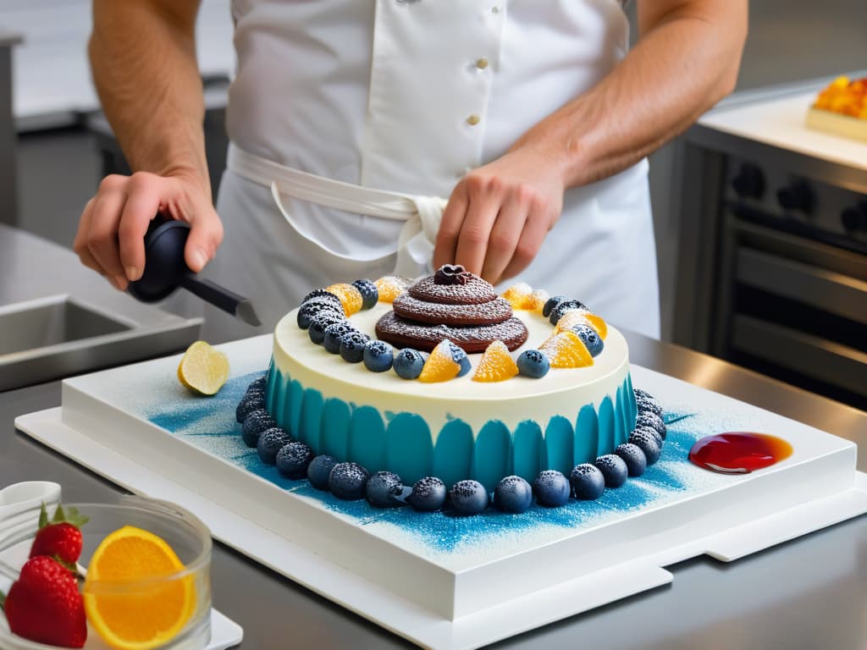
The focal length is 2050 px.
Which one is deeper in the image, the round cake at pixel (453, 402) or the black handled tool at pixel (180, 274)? black handled tool
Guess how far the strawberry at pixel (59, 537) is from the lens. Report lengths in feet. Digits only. 4.1
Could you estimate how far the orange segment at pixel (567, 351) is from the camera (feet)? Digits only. 4.9
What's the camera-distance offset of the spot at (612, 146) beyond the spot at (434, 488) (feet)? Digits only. 1.6
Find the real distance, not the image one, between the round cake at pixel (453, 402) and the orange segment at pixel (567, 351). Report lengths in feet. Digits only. 0.4
